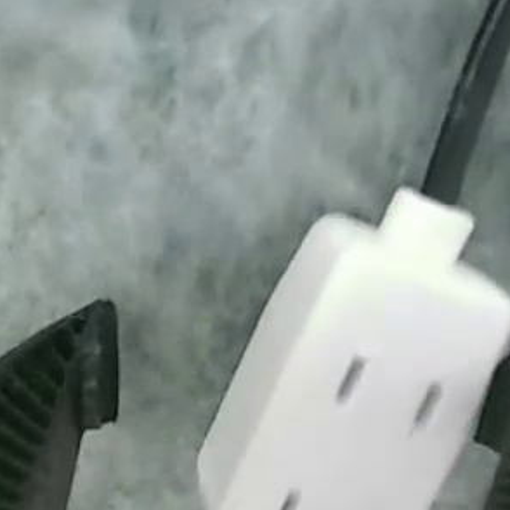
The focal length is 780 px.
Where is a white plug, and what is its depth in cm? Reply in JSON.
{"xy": [339, 438], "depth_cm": 11.2}
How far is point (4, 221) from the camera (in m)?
0.120
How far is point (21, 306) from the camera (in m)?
0.125
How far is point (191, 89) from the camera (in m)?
0.115
